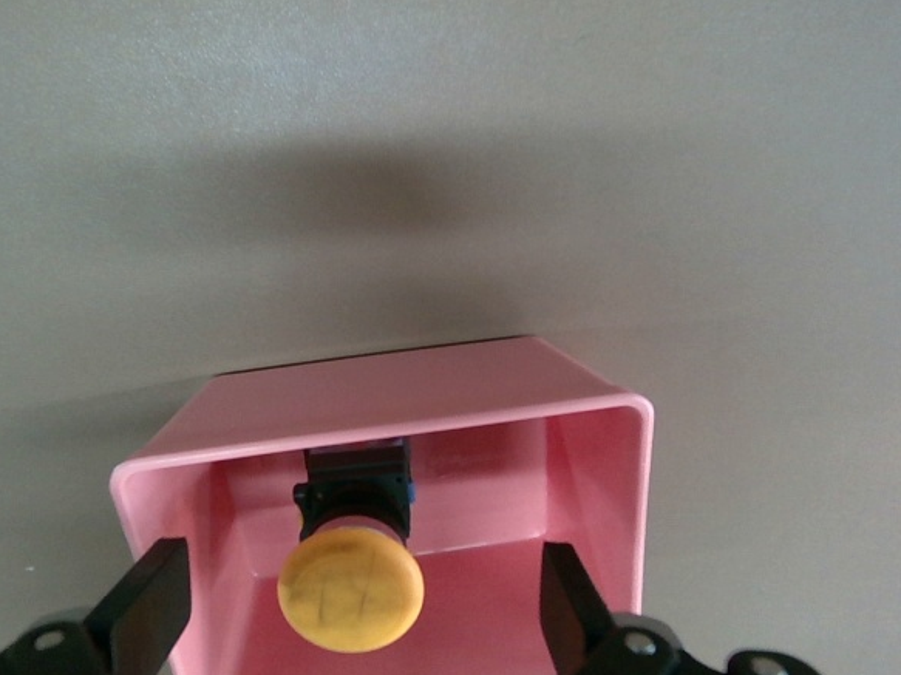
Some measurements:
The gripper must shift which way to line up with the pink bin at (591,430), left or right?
right
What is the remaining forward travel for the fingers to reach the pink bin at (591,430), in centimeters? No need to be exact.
4
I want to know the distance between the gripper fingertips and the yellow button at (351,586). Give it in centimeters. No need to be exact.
1
